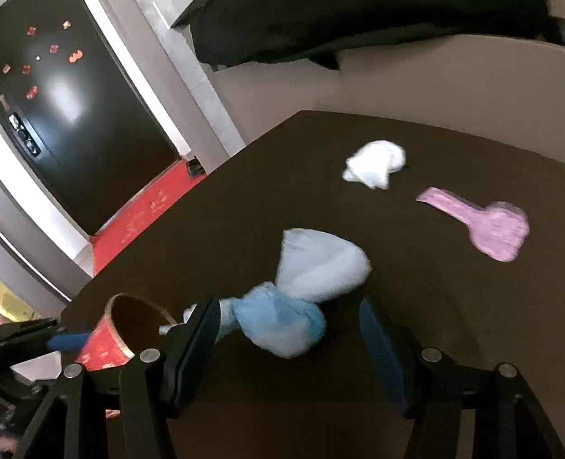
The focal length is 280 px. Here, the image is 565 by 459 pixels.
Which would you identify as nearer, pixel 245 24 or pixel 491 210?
pixel 491 210

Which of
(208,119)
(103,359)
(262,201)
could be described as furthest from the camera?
(208,119)

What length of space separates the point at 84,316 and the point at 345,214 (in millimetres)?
357

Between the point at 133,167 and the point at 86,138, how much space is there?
1.555 feet

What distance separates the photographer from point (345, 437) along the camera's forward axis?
0.120 meters

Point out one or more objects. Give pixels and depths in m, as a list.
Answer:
- knotted pale blue plastic bag (304, 287): 0.159 m

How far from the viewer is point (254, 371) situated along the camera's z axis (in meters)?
0.172

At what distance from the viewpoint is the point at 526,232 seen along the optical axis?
14.9cm

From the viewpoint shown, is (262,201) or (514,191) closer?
(514,191)

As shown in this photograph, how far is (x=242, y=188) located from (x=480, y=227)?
0.264 meters

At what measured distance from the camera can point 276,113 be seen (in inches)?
22.48

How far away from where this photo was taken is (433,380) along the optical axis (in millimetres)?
61

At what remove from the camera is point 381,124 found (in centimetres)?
33.1

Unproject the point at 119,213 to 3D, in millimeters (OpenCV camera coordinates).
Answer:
(-1348, -127, 2040)

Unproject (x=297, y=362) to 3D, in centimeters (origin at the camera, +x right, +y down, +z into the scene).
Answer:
(0.9, 8.6, 16.6)

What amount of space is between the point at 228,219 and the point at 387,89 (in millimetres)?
259

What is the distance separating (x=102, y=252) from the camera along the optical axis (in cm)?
173.1

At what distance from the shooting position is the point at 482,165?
212 millimetres
